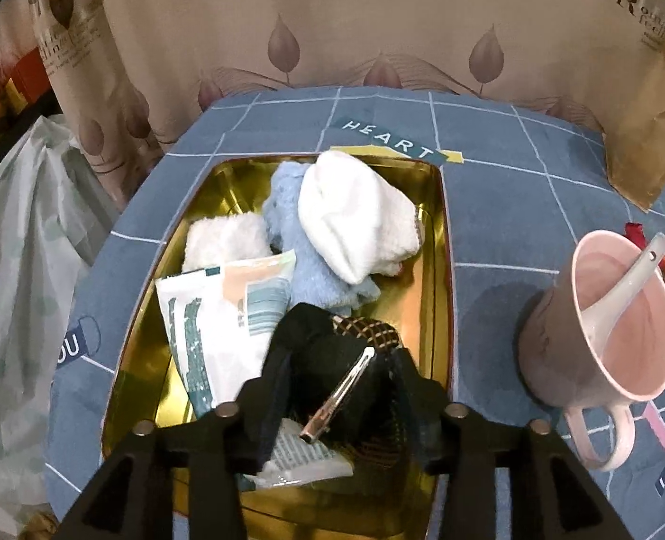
For the log: distance between point [237, 379] and point [177, 382], in cm? Reply in plain English.
Answer: The distance of point [237, 379] from point [177, 382] is about 7.6 centimeters.
Point [269, 342] or point [242, 227], which one's closer? Reply in plain English.
Answer: When point [242, 227] and point [269, 342] are compared by distance to the camera, the closer is point [269, 342].
need distance point [493, 410] to point [248, 500]
Answer in cm. Reply in plain English.
Answer: distance from point [493, 410] to point [248, 500] is roughly 15.6 centimeters
